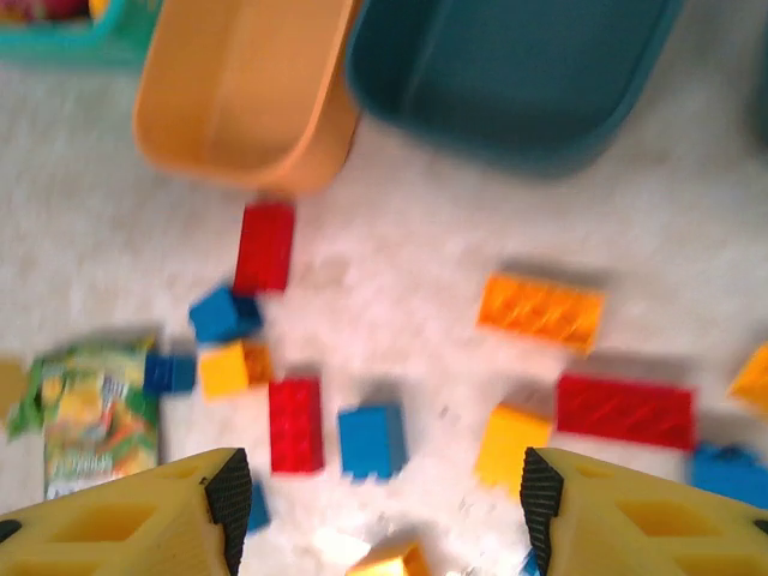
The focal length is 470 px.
On screen, must the long orange lego at column 532, row 306 move down or up to reach the teal tub at column 526, row 84?
=> up
right or left: where does the blue brick at column 372, row 437 have to go to get to the yellow brick at column 513, row 431?
=> right
In terms of the image's left and right, which way does the blue brick at column 372, row 437 go to reach the long orange lego at column 532, row 306?
=> right
For the long orange lego at column 532, row 306 to reach the blue brick at column 372, row 437, which vertical direction in the image does it need to move?
=> down
Would a person carrying the blue brick at column 372, row 437 over to the teal tub at column 526, row 84 have to move it toward the right or the left side of the photo?
=> right
